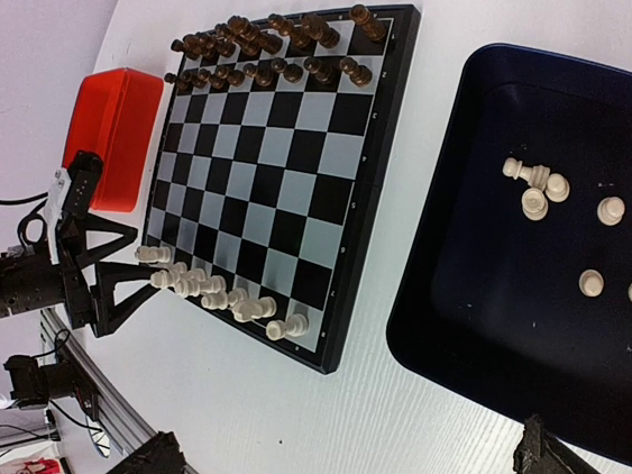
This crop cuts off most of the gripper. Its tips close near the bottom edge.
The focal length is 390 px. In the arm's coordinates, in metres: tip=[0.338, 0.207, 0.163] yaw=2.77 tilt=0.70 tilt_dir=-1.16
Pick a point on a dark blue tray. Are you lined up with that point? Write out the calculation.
Dark blue tray: at (493, 319)
Going straight down, the gripper lands at: (476, 346)
Error right in the image ~ 0.011 m
Error up in the image ~ 0.018 m
Image right, in the arm's axes = (cos(yaw), sin(yaw)) = (cos(2.77), sin(2.77)) = (-0.932, 0.363)
Image up, in the arm's axes = (-sin(yaw), cos(yaw)) = (-0.363, -0.932)
Move = error right * image right + error up * image up = 0.011 * (-0.932, 0.363) + 0.018 * (-0.363, -0.932) = (-0.017, -0.013) m
Target = tip + move = (0.338, 0.207) + (-0.017, -0.013) = (0.321, 0.194) m
Distance to move = sqrt((-0.017)**2 + (-0.013)**2) = 0.021 m
Lined up (within 0.02 m)? 0.021 >= 0.02, so no
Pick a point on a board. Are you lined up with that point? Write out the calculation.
Board: at (265, 190)
Going straight down, the gripper lands at: (476, 346)
Error right in the image ~ -0.162 m
Error up in the image ~ 0.115 m
Image right, in the arm's axes = (cos(yaw), sin(yaw)) = (cos(2.77), sin(2.77)) = (-0.932, 0.363)
Image up, in the arm's axes = (-sin(yaw), cos(yaw)) = (-0.363, -0.932)
Move = error right * image right + error up * image up = -0.162 * (-0.932, 0.363) + 0.115 * (-0.363, -0.932) = (0.109, -0.166) m
Target = tip + move = (0.338, 0.207) + (0.109, -0.166) = (0.447, 0.041) m
Distance to move = sqrt(0.109**2 + (-0.166)**2) = 0.199 m
Lined up (within 0.02 m)? 0.199 >= 0.02, so no
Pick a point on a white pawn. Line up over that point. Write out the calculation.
White pawn: at (295, 327)
Going straight down, the gripper lands at: (476, 346)
Error right in the image ~ -0.126 m
Error up in the image ~ 0.009 m
Image right, in the arm's axes = (cos(yaw), sin(yaw)) = (cos(2.77), sin(2.77)) = (-0.932, 0.363)
Image up, in the arm's axes = (-sin(yaw), cos(yaw)) = (-0.363, -0.932)
Move = error right * image right + error up * image up = -0.126 * (-0.932, 0.363) + 0.009 * (-0.363, -0.932) = (0.114, -0.054) m
Target = tip + move = (0.338, 0.207) + (0.114, -0.054) = (0.452, 0.153) m
Distance to move = sqrt(0.114**2 + (-0.054)**2) = 0.126 m
Lined up already (within 0.02 m)? 0.126 >= 0.02, so no
